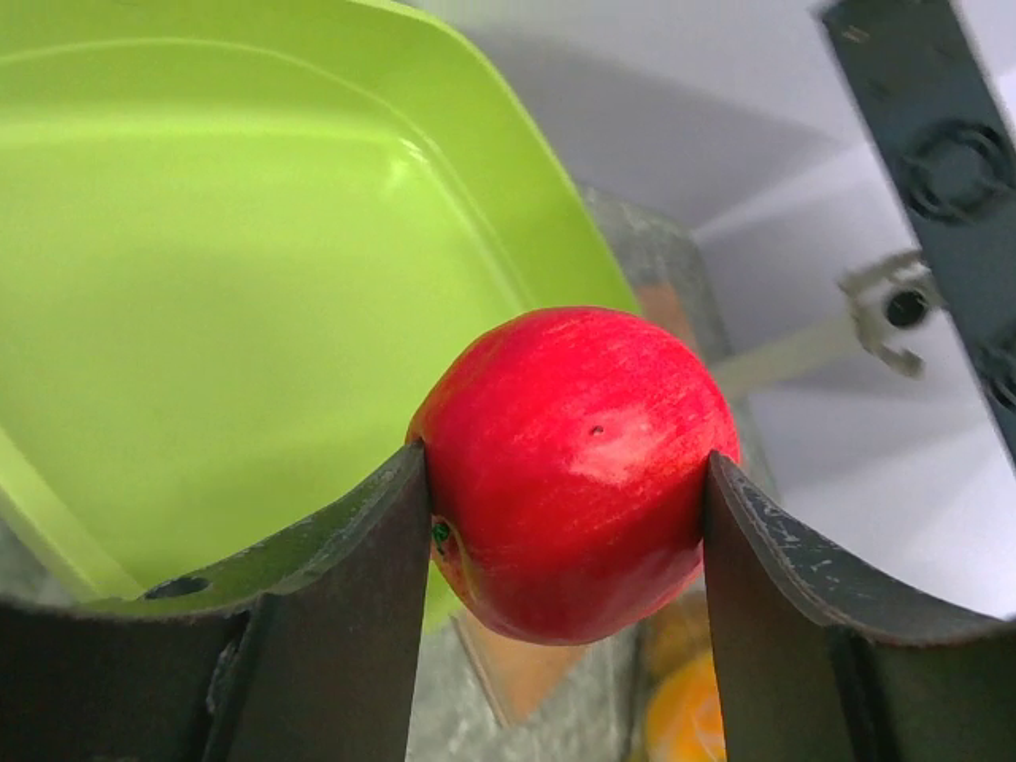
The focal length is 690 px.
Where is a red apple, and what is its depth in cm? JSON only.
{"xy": [577, 464], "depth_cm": 12.8}
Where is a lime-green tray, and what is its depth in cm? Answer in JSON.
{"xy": [188, 270], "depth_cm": 31.1}
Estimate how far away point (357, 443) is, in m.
0.35
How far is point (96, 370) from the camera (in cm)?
26.5
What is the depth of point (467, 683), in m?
0.37
